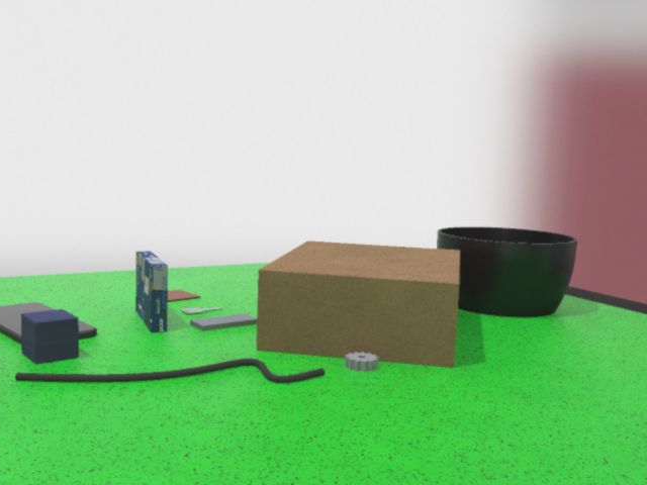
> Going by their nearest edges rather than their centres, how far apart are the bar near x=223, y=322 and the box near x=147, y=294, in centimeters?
Approximately 2.9cm.
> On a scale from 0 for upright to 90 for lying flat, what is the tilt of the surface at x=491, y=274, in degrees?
Approximately 8 degrees.
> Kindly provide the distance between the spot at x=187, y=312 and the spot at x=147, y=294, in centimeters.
Approximately 7.9cm.
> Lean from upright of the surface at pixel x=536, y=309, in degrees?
Approximately 24 degrees.
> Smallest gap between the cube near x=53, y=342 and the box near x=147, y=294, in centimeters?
Approximately 9.5cm.
